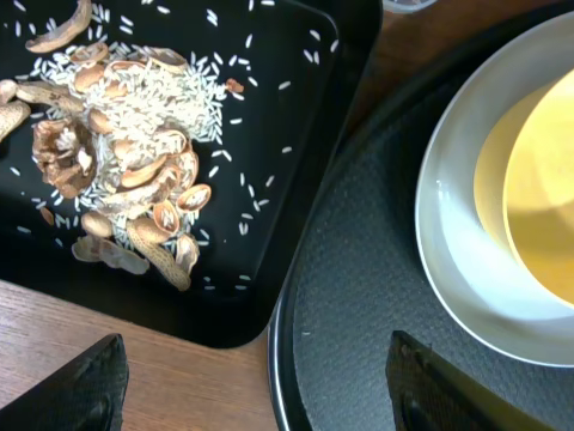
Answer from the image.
Q1. What depth would a depth sensor at the camera report for the spot at pixel (x=443, y=340)? Round it. Say it as you would aloud.
A1. twenty-four centimetres

Q2. What's the depth to the spot at pixel (x=91, y=85)? Round it. Say it as you would aloud.
A2. twenty centimetres

Q3. Compute the depth of the spot at pixel (x=275, y=308) in camera coordinates. Round it. Say it as you would aloud.
A3. nineteen centimetres

Q4. Depth of the spot at pixel (x=458, y=49) from the viewer? Round it. Say it as you would aloud.
A4. twenty-one centimetres

Q5. If I drew a straight line from the spot at pixel (x=275, y=308) to the spot at pixel (x=117, y=211), how long would it be? Round it. Say it as you would aloud.
A5. ten centimetres

Q6. Could you estimate how far the spot at pixel (x=72, y=228) is from the camera? Round it. Say it as you would aloud.
A6. twenty-two centimetres

Q7. How far is the spot at pixel (x=117, y=211) from me, looking through this camera? Round it. Say it as you would aloud.
A7. twenty-one centimetres

Q8. What's the z-distance of the spot at pixel (x=273, y=92) from the camera? Round it. Say it as you would aloud.
A8. twenty-one centimetres

